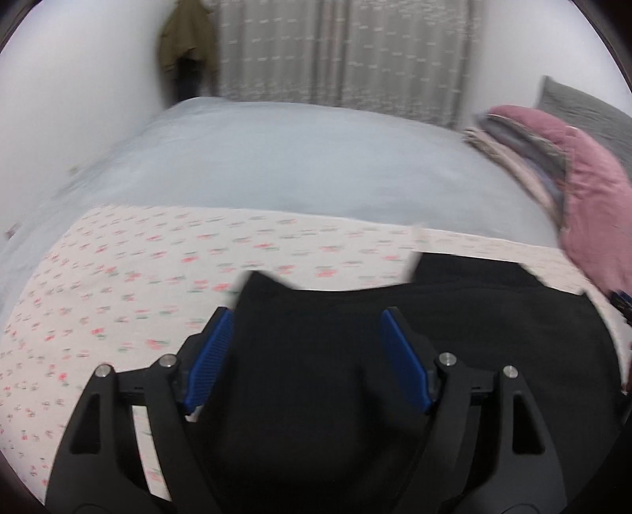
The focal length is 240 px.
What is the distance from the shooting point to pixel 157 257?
0.847ft

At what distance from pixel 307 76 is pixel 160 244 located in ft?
6.484

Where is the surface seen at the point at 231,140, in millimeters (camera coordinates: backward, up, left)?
(-561, 289, 191)

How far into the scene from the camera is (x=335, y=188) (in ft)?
1.300

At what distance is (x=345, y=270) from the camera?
265 millimetres

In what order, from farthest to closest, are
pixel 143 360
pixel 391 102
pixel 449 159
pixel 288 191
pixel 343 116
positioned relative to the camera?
pixel 391 102, pixel 343 116, pixel 449 159, pixel 288 191, pixel 143 360

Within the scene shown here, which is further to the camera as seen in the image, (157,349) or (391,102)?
(391,102)

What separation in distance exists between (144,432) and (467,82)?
2.688 metres

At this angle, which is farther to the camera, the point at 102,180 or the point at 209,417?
the point at 102,180

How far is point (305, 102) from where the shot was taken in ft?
5.825

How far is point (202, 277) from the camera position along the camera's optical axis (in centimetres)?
24.4

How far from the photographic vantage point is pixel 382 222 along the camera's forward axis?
0.339 metres

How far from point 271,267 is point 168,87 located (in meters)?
2.174

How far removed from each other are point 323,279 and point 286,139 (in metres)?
0.450

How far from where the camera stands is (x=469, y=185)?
49.4cm

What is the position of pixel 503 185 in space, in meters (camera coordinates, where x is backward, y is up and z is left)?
(-0.548, 0.207, -0.606)

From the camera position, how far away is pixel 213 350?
87 millimetres

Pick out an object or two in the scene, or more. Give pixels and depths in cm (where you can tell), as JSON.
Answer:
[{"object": "pale blue blanket", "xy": [296, 157], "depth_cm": 48.4}, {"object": "large black garment", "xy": [474, 336], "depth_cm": 17.5}, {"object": "hanging olive jacket", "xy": [185, 35]}, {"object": "grey headboard", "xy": [584, 106]}]
